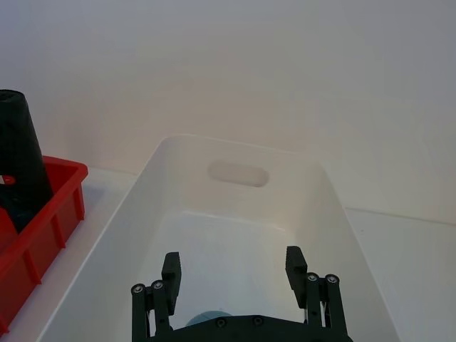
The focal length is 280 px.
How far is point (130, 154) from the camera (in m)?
0.437
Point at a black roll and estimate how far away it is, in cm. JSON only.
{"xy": [26, 192], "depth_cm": 27.3}
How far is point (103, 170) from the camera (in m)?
0.451
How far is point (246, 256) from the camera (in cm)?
33.7
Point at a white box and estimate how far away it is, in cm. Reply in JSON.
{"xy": [226, 204], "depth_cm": 38.2}
